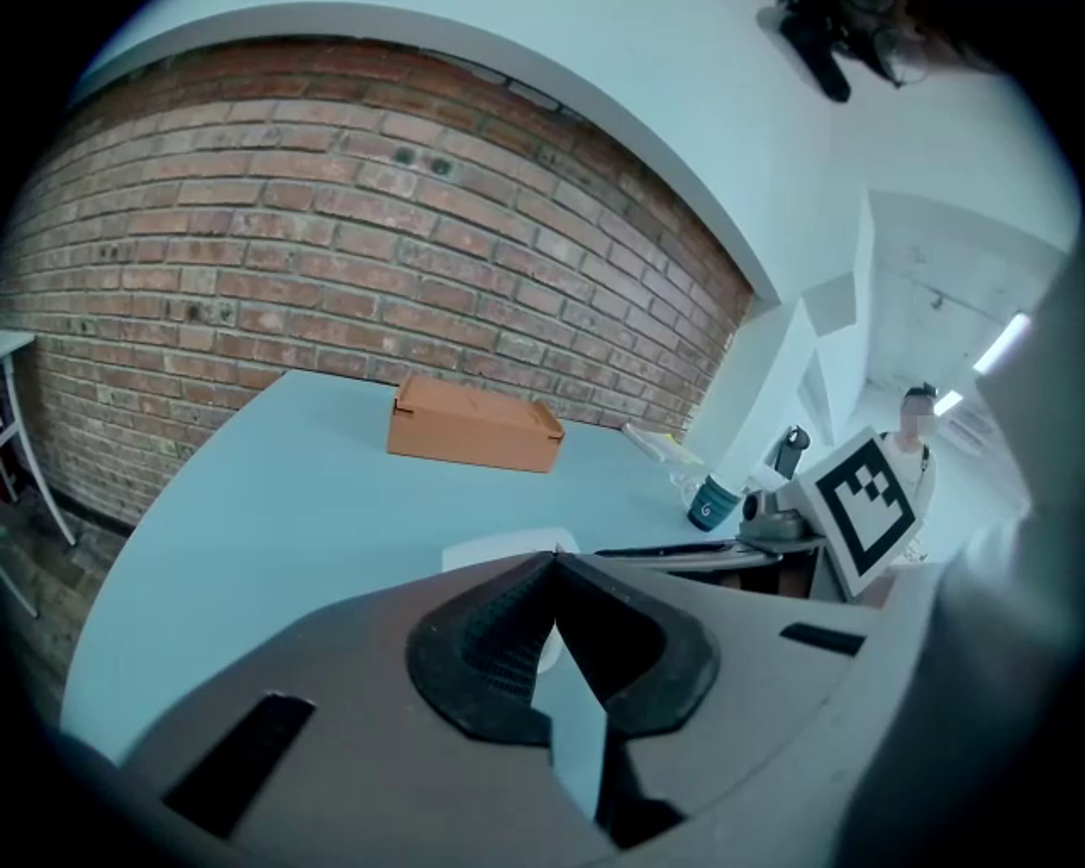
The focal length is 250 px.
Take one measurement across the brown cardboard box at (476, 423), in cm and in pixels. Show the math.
True span ≈ 23.0 cm
Endpoints: (392, 412), (561, 436)
Span in pixels = √((561 - 392)² + (436 - 412)²) = 171 px
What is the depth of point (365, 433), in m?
0.316
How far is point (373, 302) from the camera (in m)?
0.389
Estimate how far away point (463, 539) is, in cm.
23.7
